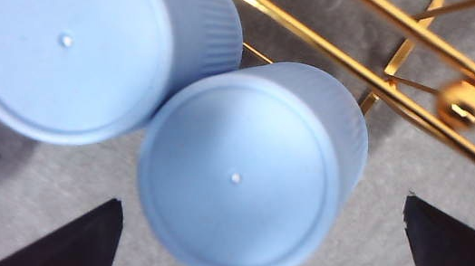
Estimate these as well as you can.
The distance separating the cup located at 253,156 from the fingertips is 20 mm.
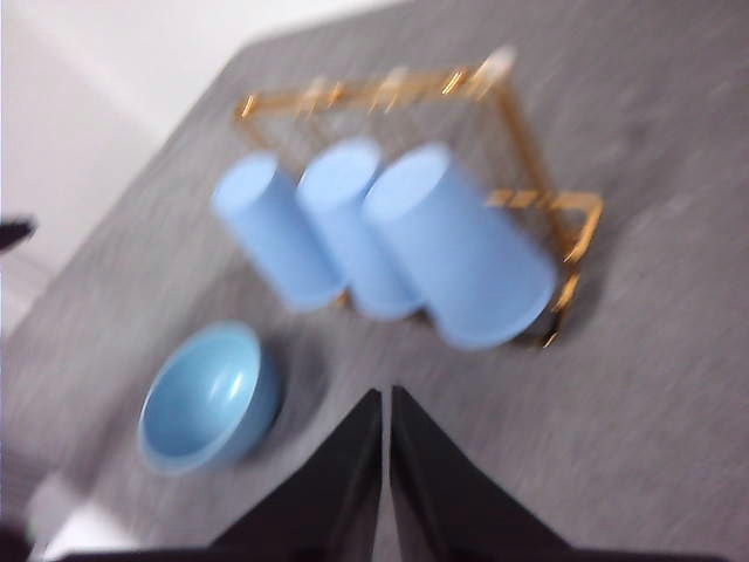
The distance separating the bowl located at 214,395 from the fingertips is 387 mm.
